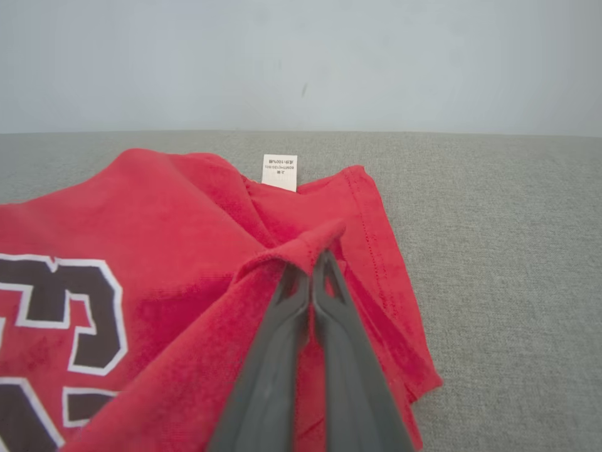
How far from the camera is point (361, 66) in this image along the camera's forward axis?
432 mm

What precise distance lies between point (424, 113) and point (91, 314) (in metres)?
0.46

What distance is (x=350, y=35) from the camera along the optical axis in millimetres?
412

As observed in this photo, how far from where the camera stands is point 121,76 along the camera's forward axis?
51.6cm

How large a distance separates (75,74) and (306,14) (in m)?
0.39

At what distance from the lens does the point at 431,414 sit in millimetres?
117

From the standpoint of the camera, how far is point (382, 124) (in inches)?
18.57

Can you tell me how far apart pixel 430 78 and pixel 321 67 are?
0.15m

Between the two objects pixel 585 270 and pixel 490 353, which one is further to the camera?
pixel 585 270

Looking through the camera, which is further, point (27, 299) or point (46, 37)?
point (46, 37)

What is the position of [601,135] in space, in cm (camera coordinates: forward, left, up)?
(40.6, -43.1, 13.3)

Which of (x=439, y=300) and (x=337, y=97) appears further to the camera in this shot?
(x=337, y=97)

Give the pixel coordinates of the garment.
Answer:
(109, 252)

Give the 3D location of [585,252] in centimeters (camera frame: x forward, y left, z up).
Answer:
(16.7, -17.1, -1.5)

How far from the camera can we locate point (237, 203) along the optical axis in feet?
0.64

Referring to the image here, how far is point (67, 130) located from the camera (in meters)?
0.61

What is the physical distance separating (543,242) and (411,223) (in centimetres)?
8.0

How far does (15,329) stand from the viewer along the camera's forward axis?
12.6 centimetres
